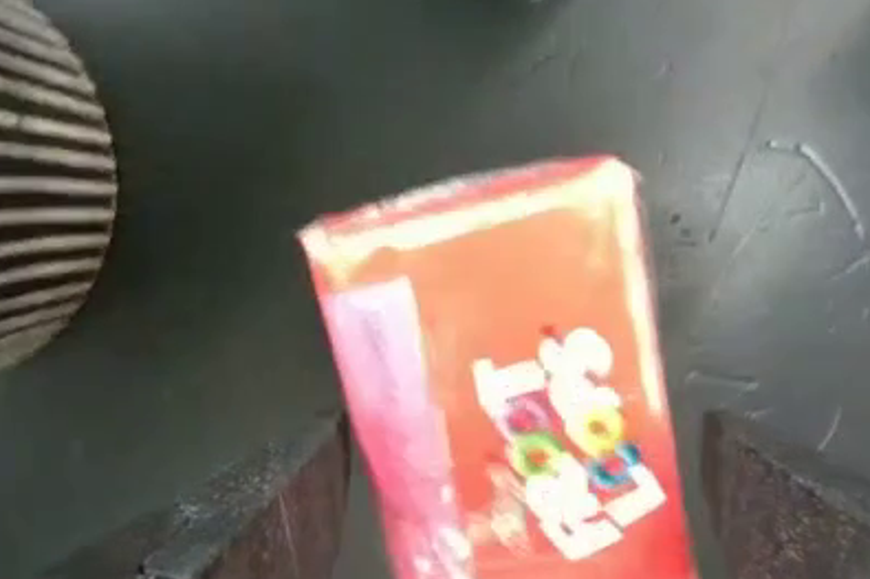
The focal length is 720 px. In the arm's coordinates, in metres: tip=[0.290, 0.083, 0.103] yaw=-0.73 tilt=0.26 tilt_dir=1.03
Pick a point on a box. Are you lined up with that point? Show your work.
Box: pixel (512, 417)
Where the gripper would land: (527, 436)
Gap right in the picture ≈ -0.003 m
Gap up in the picture ≈ 0.003 m
Picture right, in the arm's axes = (cos(yaw), sin(yaw)) = (cos(-0.73), sin(-0.73)) = (0.745, -0.667)
Picture up, in the arm's axes = (-sin(yaw), cos(yaw)) = (0.667, 0.745)
Move = gap right × picture right + gap up × picture up = -0.003 × (0.745, -0.667) + 0.003 × (0.667, 0.745) = (0.000, 0.004) m
Target = tip + move = (0.290, 0.083) + (0.000, 0.004) = (0.290, 0.087) m
Distance to move = √(0.000² + 0.004²) = 0.004 m
Lined up (within 0.02 m)? 0.004 < 0.02, so yes
